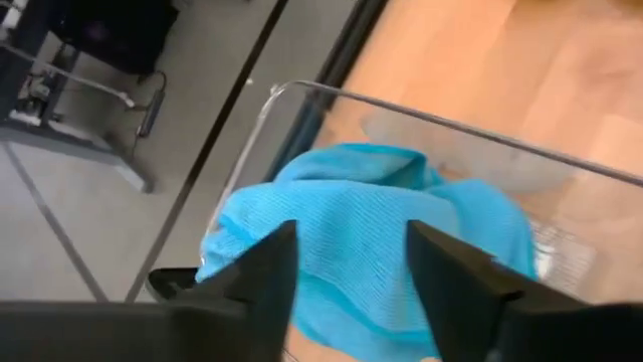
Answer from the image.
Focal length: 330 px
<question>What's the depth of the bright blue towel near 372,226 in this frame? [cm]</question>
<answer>13.0 centimeters, roughly.</answer>
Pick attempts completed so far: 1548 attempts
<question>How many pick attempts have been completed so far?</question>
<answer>1548 attempts</answer>
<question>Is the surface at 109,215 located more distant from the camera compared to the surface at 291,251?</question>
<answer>yes</answer>
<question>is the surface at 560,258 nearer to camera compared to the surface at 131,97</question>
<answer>yes</answer>
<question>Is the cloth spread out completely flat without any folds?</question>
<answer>No, the cloth is crumpled and has folds.</answer>
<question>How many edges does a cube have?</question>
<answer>A cube has twelve edges.</answer>
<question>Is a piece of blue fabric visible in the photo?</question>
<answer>Yes, a piece of blue fabric is visible.</answer>
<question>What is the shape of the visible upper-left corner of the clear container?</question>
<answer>A rounded corner</answer>
